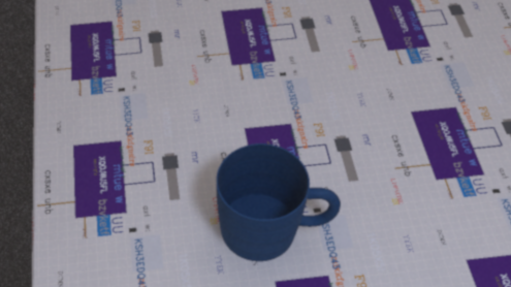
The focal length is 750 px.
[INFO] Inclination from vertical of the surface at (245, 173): 4 deg
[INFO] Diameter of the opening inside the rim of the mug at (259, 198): 7.3 centimetres
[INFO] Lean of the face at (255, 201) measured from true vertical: 90 deg
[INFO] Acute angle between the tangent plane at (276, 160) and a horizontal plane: 88 deg
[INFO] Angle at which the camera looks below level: 53 deg
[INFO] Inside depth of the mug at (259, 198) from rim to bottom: 6.9 centimetres
